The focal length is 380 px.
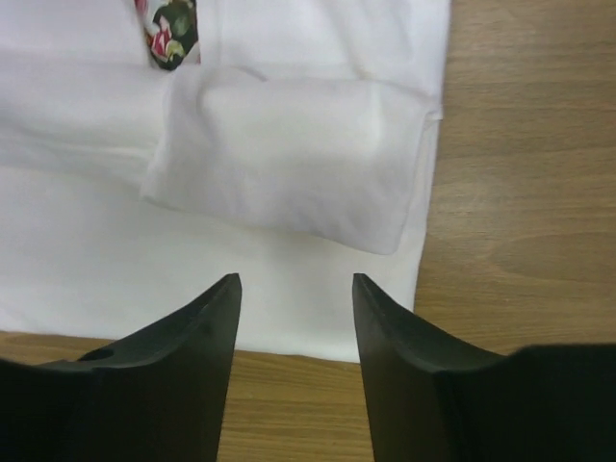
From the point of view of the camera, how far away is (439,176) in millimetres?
187

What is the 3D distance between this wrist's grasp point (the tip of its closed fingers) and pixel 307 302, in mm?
76

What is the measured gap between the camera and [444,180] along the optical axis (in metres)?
0.187

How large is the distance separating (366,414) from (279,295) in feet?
0.353

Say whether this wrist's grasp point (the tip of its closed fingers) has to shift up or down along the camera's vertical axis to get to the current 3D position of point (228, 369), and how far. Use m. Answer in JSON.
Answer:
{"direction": "down", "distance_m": 0.027}

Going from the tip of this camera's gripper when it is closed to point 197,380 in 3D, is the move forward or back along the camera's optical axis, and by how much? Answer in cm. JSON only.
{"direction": "back", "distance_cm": 5.4}

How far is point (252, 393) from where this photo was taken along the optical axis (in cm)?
25.6

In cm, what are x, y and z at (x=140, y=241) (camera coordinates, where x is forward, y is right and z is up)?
(21.3, -9.6, -0.5)

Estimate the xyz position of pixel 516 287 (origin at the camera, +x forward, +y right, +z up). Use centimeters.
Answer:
(20.6, 11.3, -3.0)

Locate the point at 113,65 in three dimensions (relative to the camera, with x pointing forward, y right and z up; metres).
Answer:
(0.167, -0.088, 0.075)

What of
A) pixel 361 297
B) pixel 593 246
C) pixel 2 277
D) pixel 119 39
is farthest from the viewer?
pixel 2 277

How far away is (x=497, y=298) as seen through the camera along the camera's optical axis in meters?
0.211

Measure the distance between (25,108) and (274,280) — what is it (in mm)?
144

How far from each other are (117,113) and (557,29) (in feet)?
0.622

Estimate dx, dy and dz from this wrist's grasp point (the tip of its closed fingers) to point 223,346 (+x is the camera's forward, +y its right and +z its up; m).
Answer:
(-0.027, -0.022, -0.017)

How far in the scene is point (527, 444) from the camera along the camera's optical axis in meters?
0.038

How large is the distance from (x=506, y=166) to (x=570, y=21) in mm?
63

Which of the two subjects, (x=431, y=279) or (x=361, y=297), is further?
(x=431, y=279)

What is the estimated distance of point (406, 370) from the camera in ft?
0.232

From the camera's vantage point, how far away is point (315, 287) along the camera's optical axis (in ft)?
0.714

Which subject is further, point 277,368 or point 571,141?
point 277,368

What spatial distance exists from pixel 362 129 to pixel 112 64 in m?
0.116

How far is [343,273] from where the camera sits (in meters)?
0.213

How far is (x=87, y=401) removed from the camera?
0.051 meters

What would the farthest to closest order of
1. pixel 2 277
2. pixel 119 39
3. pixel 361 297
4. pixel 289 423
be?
pixel 289 423 → pixel 2 277 → pixel 119 39 → pixel 361 297

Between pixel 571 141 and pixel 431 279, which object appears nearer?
pixel 571 141
